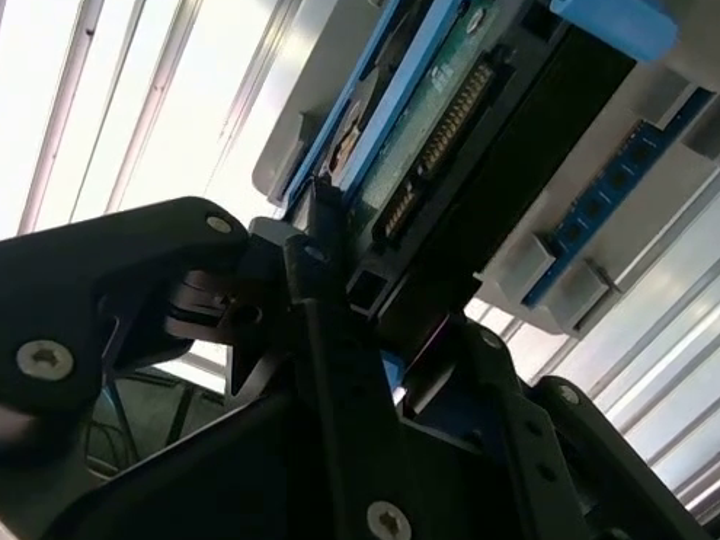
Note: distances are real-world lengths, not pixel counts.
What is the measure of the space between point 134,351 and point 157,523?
0.04m

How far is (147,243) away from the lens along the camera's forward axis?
9.3 cm

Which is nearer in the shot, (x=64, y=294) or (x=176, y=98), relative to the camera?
(x=64, y=294)

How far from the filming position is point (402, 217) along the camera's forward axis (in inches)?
4.44

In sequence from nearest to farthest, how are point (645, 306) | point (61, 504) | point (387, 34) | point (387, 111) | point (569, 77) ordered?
point (61, 504) < point (569, 77) < point (387, 111) < point (387, 34) < point (645, 306)

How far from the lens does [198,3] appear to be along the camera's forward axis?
263 mm

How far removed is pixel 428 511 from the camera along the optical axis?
0.257 ft

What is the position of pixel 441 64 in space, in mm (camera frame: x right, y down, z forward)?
(18, -46, 130)

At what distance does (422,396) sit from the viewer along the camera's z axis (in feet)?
0.41

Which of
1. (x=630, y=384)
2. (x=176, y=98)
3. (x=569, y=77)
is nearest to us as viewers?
(x=569, y=77)

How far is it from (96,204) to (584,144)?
25.8 centimetres

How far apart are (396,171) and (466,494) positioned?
6.9 centimetres

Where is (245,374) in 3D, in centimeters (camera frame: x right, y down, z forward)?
(-2.2, 2.0, 10.8)

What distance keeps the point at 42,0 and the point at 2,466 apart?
26.8 cm

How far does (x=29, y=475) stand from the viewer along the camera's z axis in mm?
62

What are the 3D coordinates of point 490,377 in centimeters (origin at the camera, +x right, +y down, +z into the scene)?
(2.5, 2.0, 11.1)

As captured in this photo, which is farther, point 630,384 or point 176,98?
point 630,384

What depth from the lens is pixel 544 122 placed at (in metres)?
0.10

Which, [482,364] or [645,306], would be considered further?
[645,306]

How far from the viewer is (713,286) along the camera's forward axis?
0.35 metres

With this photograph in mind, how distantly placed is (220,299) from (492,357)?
0.182ft

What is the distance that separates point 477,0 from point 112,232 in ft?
0.29

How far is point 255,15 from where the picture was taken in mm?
266
